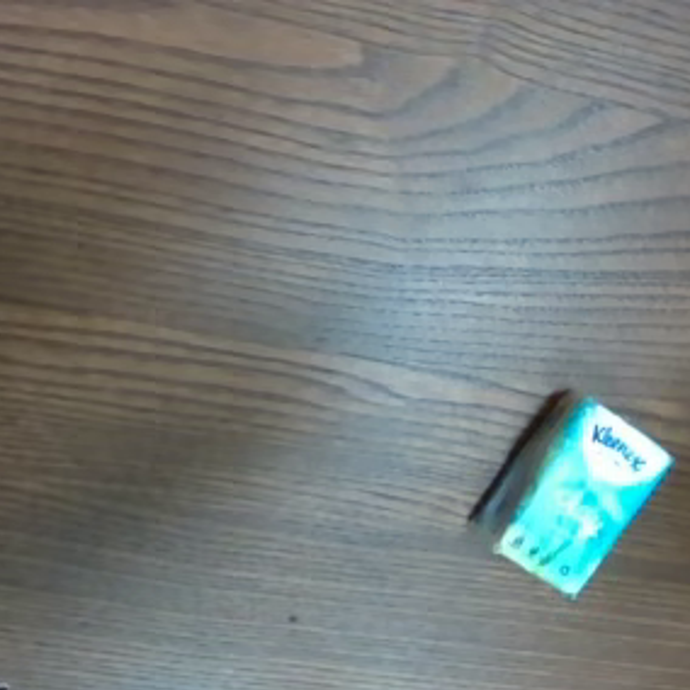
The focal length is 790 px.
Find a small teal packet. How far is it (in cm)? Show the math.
Position in the image: (596, 465)
Opposite edges: (519, 564), (621, 422)
Apparent size = √((621 - 519)² + (564 - 422)²) = 175 px
Real size ≈ 7.2 cm
Depth = focal length · real size / apparent size = 790 · 7.2 / 175 = 32.5 cm
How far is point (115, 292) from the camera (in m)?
0.310
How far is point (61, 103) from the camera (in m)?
0.294
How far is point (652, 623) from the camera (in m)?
0.375
